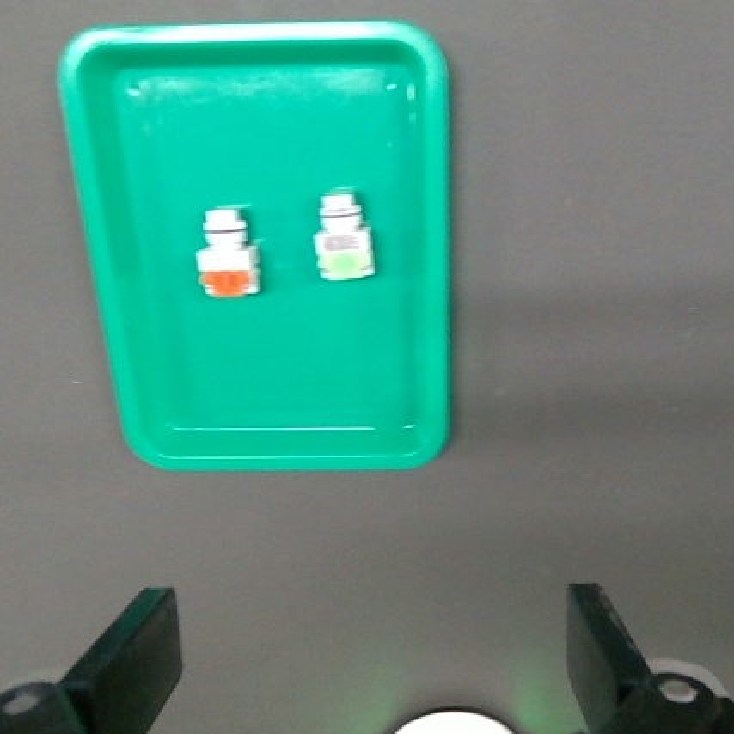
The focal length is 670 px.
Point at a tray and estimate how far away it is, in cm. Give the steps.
Location: (311, 372)
Edges: (253, 25), (256, 469)
Size in the image = √((256 − 253)² + (469 − 25)²) = 444 px
Actual size ≈ 33.1 cm
Depth = focal length × actual size ÷ size in the image = 670 × 33.1 ÷ 444 = 49.9 cm
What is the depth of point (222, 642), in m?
0.655
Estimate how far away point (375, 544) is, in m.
0.610
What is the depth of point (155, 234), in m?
0.512
